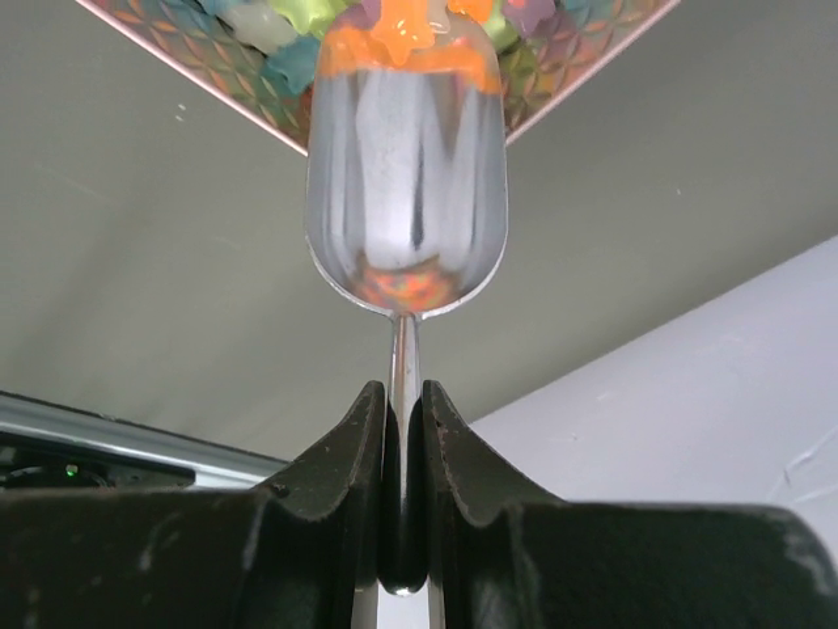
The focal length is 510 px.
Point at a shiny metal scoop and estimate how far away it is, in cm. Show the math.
Position in the image: (406, 219)
Endpoints: (407, 72), (407, 592)
Apparent span = 592 - 72 = 520 px
Real span ≈ 12.5 cm
Depth = focal length × real span / apparent span = 510 × 12.5 / 520 = 12.3 cm
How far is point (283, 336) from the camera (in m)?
0.32
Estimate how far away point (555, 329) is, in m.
0.37
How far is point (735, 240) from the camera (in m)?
0.33
